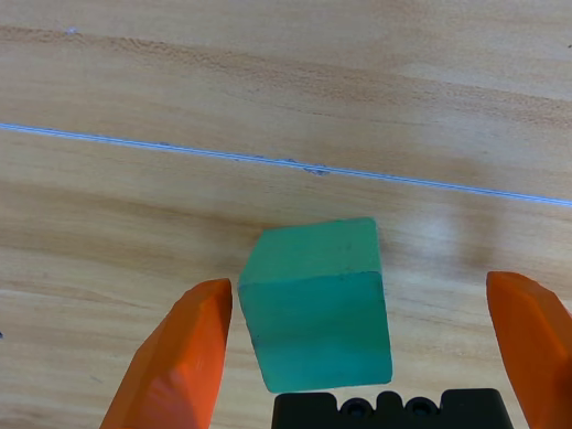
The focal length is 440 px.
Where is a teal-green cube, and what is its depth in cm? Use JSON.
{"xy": [310, 283], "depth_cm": 11.9}
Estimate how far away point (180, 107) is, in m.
0.137
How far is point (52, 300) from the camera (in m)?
0.174
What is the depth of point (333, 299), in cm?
12.1
